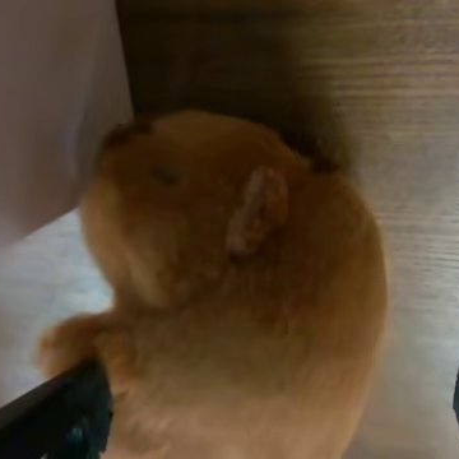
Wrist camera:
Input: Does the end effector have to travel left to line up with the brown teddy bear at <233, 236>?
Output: Yes.
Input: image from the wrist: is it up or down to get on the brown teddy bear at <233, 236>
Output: up
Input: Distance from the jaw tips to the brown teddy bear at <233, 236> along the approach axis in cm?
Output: 1.3
